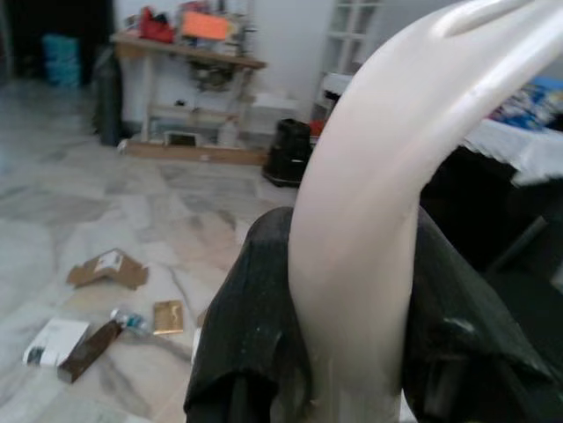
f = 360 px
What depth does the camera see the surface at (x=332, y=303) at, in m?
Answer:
That's 0.057 m.
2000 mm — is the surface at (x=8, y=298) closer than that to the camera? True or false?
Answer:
true
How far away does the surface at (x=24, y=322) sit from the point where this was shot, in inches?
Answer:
40.0 in or so.
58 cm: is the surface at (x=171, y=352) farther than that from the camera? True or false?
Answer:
true
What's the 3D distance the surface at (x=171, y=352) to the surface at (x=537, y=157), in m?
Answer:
About 1.242 m, straight-line.
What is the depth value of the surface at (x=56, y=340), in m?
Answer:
I'd say 0.947 m.
